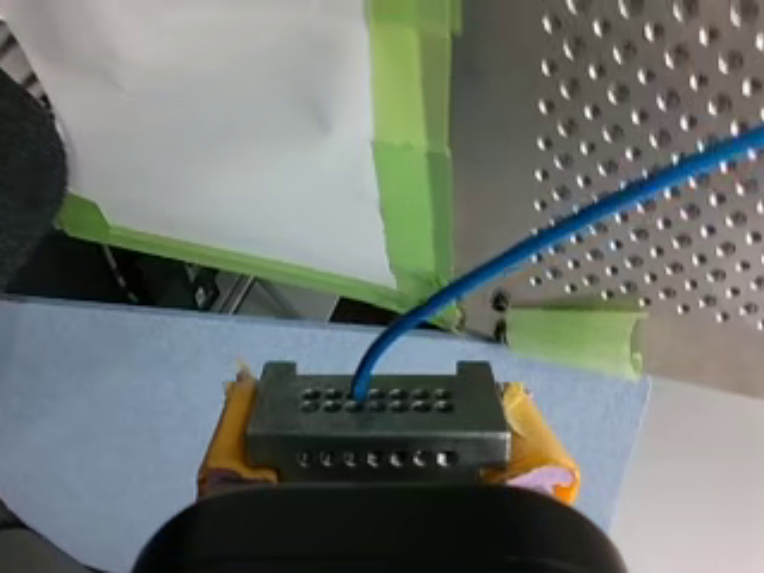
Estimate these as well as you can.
**What does the green tape at (574, 337) measure lengthwise, in cm?**
7.6

**What's the distance from my viewpoint to the white sheet at (211, 89), in cm?**
40.9

**How far from the green tape at (574, 337) is the white sheet at (211, 89), in cm?**
25.7

**How far from the camera would you say the green tape at (574, 337) is, in cm?**
43.2

